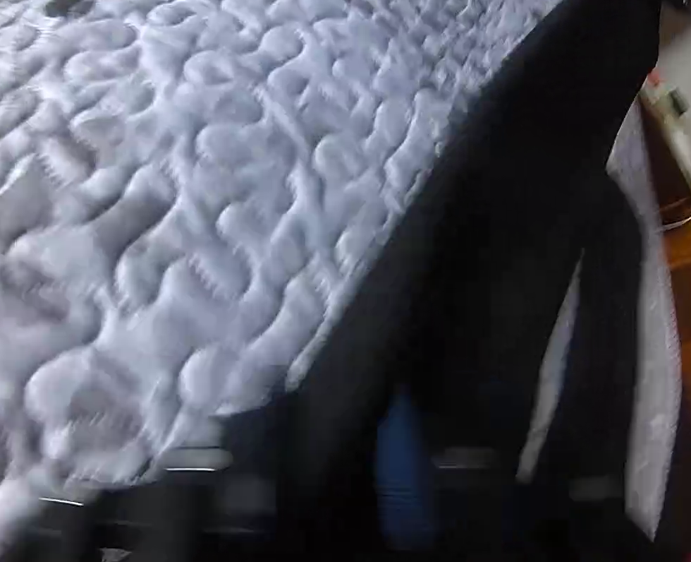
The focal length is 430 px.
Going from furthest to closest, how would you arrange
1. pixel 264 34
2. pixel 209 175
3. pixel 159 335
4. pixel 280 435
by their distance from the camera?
pixel 264 34 → pixel 209 175 → pixel 159 335 → pixel 280 435

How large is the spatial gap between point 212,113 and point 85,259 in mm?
69

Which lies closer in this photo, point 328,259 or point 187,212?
point 187,212

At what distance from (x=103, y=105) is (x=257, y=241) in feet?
0.232

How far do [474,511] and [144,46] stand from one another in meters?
0.174

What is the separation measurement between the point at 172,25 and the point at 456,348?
17.4cm

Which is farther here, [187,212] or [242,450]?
[187,212]

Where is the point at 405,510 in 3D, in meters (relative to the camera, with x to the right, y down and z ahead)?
(0.011, 0.041, 0.069)

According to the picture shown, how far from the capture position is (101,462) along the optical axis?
9.3 centimetres

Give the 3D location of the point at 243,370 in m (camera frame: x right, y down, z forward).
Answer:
(-0.030, 0.026, 0.122)

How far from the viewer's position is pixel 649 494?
275 mm

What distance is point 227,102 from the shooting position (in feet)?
0.473

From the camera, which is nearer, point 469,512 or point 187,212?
point 469,512

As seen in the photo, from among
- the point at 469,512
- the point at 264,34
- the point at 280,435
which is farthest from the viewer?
the point at 264,34

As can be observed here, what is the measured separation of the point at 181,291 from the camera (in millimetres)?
118

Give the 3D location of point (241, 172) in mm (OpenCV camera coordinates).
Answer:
(-35, -36, 139)

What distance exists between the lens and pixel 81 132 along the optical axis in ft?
0.368

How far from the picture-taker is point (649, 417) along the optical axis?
0.972 feet

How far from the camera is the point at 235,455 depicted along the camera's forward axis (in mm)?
80

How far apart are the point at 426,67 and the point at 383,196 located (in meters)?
0.101

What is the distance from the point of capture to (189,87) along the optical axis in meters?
0.137

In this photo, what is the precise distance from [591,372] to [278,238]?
21.4 cm

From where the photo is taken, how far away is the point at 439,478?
75 mm
